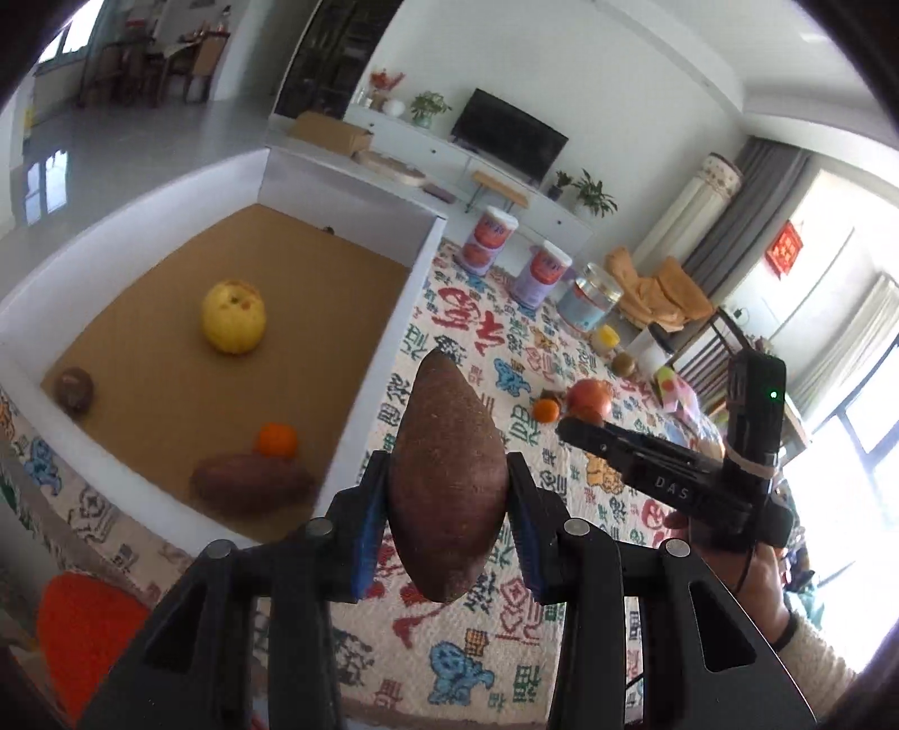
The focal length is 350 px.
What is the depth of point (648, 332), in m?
0.62
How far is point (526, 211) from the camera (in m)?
2.59
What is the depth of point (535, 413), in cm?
42.4
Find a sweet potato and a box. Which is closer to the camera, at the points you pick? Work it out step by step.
Sweet potato: at (448, 485), depth ≈ 9.3 cm
Box: at (313, 127), depth ≈ 214.0 cm
Compare the depths: 9.3 < 214.0
Closer: sweet potato
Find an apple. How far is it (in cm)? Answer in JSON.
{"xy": [232, 305], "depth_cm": 25.5}
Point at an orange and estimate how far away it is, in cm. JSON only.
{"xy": [276, 439], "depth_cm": 23.3}
